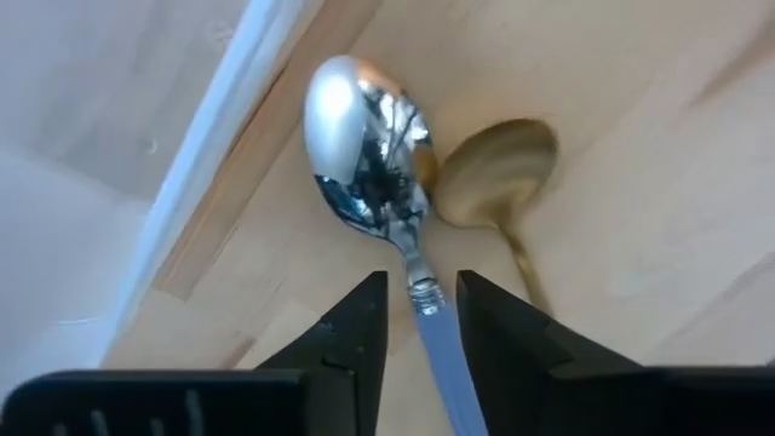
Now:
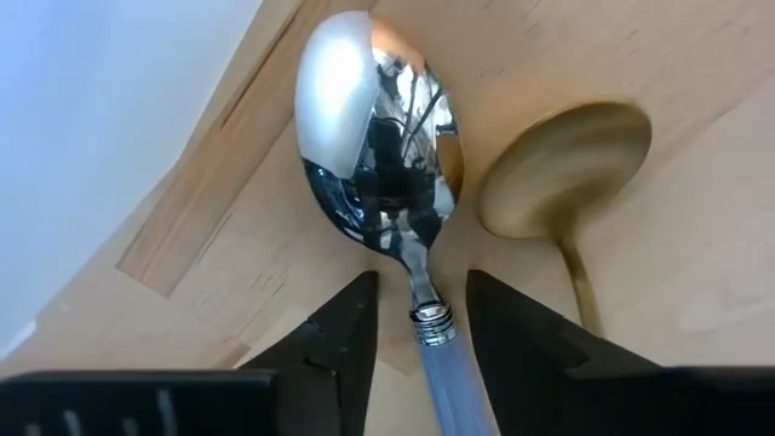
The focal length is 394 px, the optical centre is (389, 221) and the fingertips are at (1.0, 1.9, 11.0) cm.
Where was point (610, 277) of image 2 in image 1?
[545, 255]
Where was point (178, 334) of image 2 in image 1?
[194, 334]
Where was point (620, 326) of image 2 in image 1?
[559, 295]
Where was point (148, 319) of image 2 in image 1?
[168, 322]
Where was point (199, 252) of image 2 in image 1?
[212, 259]
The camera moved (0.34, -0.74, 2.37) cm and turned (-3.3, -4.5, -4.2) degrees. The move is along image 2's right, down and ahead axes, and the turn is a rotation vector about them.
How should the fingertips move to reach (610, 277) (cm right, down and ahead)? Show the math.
Match in image 1: (545, 255)
Lens distortion: small
With the camera's turn undone = (545, 255) rotated by (3.3, 4.5, 4.2) degrees = (579, 246)
Shift in x = 579 - 610 = -31 px
Pixels from centre = 579 - 389 = 190 px
Depth = (focal length * move right - pixels from centre * move ahead) / shift = (394 * 0.34 - 190 * 2.37) / (-31) = (133.96 - 450.3) / (-31) = -316.34 / (-31) = 10.2 cm
Right of the camera = (x - centre x) * depth / focal length = (610 - 389) * 10.2 / 394 = 5.7 cm
Down from the camera = (y - centre y) * depth / focal length = (277 - 221) * 10.2 / 394 = 1.4 cm
Offset = (right, down, depth) - fingertips = (5.7, 1.4, 10.2) - (1.0, 1.9, 11.0) = (4.7, -0.5, -0.8) cm
Is that point where the fingertips would close? maybe
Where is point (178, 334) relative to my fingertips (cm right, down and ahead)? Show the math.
Match in image 1: (194, 334)
Lens distortion: small
With the camera's turn undone = (194, 334) rotated by (3.3, 4.5, 4.2) degrees = (227, 294)
Shift in x = 227 - 178 = 49 px
Pixels from centre = 227 - 389 = -162 px
Depth = (focal length * move right - pixels from centre * move ahead) / shift = (394 * 0.34 - (-162) * 2.37) / 49 = (133.96 - (-383.94)) / 49 = 517.9 / 49 = 10.6 cm
Right of the camera = (x - centre x) * depth / focal length = (178 - 389) * 10.6 / 394 = -5.7 cm
Down from the camera = (y - centre y) * depth / focal length = (334 - 221) * 10.6 / 394 = 3.0 cm
Offset = (right, down, depth) - fingertips = (-5.7, 3.0, 10.6) - (1.0, 1.9, 11.0) = (-6.7, 1.1, -0.4) cm
Is that point where the fingertips would close? no
